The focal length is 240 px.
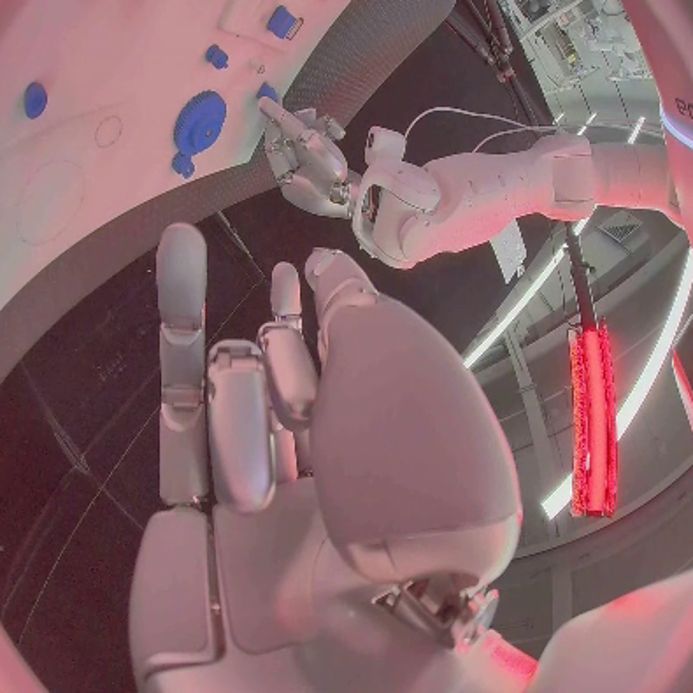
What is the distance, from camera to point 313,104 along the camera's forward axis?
0.343 meters

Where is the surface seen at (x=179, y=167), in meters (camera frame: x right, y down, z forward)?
(-0.177, -0.152, 0.184)

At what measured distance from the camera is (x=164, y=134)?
143 mm

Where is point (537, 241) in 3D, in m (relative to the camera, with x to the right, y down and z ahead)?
(1.025, -0.435, 0.973)

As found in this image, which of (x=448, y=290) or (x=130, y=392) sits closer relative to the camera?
(x=130, y=392)

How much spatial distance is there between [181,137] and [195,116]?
0.021 m

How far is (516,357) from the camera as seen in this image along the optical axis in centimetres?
207.7

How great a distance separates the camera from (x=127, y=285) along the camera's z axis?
0.527 metres

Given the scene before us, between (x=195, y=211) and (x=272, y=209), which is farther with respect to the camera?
(x=272, y=209)

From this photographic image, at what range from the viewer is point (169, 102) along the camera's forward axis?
122mm

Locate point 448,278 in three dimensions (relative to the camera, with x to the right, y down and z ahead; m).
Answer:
(0.486, -0.256, 1.047)

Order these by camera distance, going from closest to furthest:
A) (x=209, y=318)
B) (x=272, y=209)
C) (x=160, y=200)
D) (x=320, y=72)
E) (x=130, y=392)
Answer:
(x=160, y=200)
(x=320, y=72)
(x=130, y=392)
(x=209, y=318)
(x=272, y=209)

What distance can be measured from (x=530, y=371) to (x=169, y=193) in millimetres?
2793

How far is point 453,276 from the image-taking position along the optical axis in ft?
3.419

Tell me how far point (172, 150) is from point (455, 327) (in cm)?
121.5

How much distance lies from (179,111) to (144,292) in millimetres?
650

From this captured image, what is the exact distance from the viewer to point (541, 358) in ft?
6.432

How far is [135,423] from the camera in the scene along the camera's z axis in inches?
19.73

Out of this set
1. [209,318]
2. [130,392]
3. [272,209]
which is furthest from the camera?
[272,209]

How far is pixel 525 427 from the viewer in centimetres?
182.8

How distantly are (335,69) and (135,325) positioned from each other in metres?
0.746

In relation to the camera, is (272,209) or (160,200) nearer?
(160,200)

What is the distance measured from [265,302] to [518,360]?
2.377 meters
